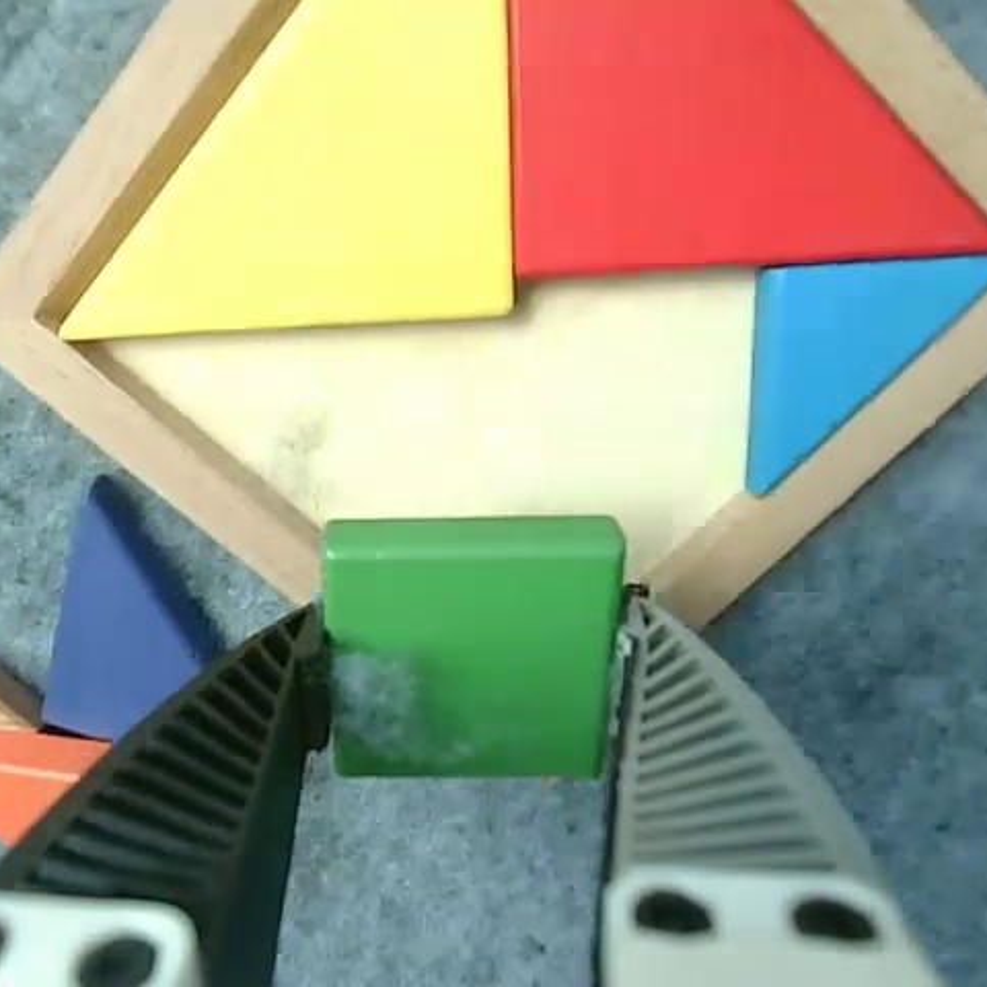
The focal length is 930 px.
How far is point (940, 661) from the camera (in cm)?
15.9
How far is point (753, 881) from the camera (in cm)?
7.6
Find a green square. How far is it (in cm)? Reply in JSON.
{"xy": [471, 628], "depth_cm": 11.9}
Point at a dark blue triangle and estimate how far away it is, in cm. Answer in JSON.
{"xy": [132, 638], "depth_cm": 15.6}
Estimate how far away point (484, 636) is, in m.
0.12
